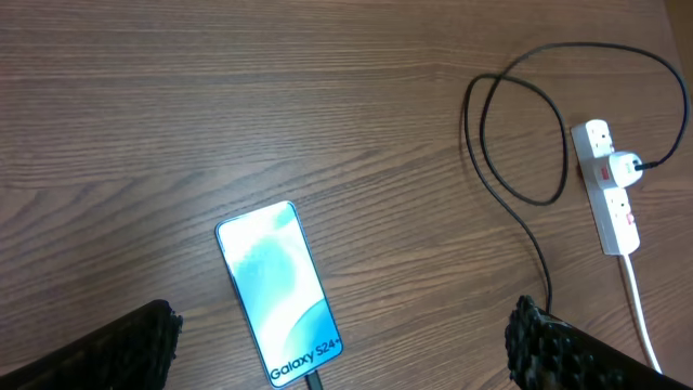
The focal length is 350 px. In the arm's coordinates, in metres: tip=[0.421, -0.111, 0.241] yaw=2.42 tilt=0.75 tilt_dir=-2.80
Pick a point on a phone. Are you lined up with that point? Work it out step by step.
Phone: at (263, 243)
Where the gripper would land if lowered straight down: (234, 277)
Gap right in the image ≈ 0.024 m
Gap up in the image ≈ 0.030 m
Image right, in the arm's axes = (cos(yaw), sin(yaw)) = (cos(2.42), sin(2.42)) = (-0.751, 0.661)
Image up, in the arm's axes = (-sin(yaw), cos(yaw)) = (-0.661, -0.751)
Move = gap right · image right + gap up · image up = 0.024 · (-0.751, 0.661) + 0.030 · (-0.661, -0.751) = (-0.038, -0.007) m
Target = tip + move = (0.421, -0.111) + (-0.038, -0.007) = (0.383, -0.118) m
Length of the move = √((-0.038)² + (-0.007)²) = 0.039 m
Lined up (within 0.02 m)? 0.039 ≥ 0.02, so no
